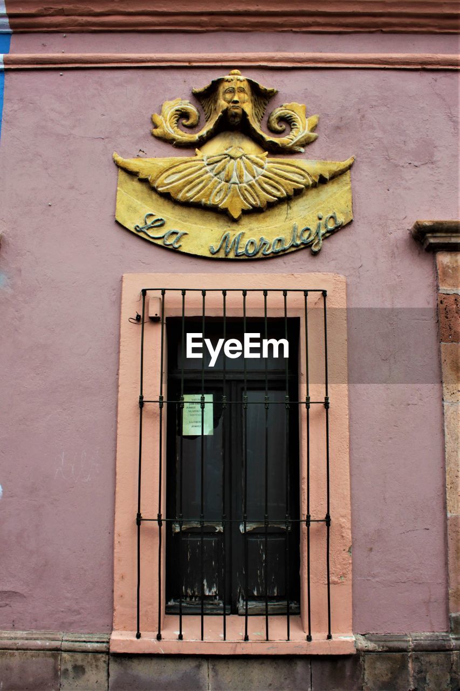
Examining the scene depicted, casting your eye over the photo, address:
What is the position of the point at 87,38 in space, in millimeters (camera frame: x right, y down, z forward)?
(-964, -2080, 4301)

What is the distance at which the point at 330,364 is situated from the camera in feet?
13.0

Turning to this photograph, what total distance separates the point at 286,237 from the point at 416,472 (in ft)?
5.51

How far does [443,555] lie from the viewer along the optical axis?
3854 millimetres

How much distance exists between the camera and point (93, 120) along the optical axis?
4219mm

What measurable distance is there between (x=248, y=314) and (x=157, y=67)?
5.85 ft

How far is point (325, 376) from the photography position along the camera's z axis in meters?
3.88

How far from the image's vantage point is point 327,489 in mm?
3859

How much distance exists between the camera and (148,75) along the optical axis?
14.0 feet

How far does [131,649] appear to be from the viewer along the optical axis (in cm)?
373

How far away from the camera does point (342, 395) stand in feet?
12.9

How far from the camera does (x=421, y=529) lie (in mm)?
3873

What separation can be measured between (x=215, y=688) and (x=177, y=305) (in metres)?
2.30

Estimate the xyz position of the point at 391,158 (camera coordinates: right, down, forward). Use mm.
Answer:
(1061, -1226, 4180)

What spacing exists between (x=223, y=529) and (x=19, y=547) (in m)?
1.27

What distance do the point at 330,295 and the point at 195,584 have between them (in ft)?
6.69

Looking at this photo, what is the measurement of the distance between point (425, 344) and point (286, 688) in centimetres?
223

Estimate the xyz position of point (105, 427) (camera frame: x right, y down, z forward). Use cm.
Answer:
(-77, 51, 395)
